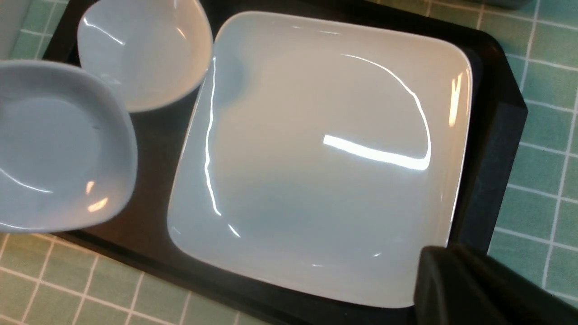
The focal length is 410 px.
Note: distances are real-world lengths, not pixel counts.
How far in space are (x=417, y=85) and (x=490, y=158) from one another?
0.296 ft

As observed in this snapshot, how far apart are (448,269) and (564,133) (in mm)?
339

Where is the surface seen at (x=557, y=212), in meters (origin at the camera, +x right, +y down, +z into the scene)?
(0.221, 0.036, 0.349)

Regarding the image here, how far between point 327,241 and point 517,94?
0.203 m

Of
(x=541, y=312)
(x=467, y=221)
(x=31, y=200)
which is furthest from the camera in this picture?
(x=467, y=221)

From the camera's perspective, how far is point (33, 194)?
26.4 cm

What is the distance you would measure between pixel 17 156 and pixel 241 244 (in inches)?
6.94

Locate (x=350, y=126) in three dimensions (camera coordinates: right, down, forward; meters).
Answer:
(0.048, -0.040, 0.372)

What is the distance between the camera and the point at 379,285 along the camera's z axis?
13.31 inches

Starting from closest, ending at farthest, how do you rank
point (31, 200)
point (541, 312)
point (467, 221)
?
1. point (541, 312)
2. point (31, 200)
3. point (467, 221)

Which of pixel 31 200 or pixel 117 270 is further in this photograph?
pixel 117 270

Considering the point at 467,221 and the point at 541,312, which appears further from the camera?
the point at 467,221

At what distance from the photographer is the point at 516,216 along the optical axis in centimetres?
35.2

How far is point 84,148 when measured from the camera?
0.272 m

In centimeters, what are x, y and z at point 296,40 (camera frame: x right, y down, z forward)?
(-0.1, -12.2, 38.8)

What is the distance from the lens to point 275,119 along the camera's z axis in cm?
37.9

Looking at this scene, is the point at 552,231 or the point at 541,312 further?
the point at 552,231

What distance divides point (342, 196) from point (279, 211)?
0.057 metres

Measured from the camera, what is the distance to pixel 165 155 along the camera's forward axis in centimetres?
38.7

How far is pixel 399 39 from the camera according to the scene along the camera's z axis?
378 millimetres

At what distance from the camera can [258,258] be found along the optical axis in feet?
1.155

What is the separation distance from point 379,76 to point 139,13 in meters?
0.235

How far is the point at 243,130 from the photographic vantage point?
377mm
